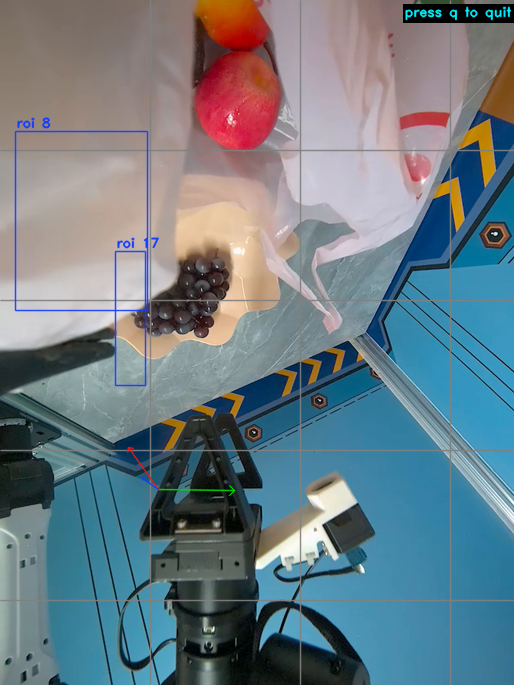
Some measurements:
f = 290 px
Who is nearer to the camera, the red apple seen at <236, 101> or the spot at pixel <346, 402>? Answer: red apple seen at <236, 101>
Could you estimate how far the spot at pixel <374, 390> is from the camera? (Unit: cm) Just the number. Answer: 83.5
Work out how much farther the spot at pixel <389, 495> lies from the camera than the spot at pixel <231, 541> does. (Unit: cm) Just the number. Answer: 51.1
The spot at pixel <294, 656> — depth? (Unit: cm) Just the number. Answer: 18.8
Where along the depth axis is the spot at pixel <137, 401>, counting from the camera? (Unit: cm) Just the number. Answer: 60.2
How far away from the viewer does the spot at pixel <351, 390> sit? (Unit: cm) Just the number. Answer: 83.8
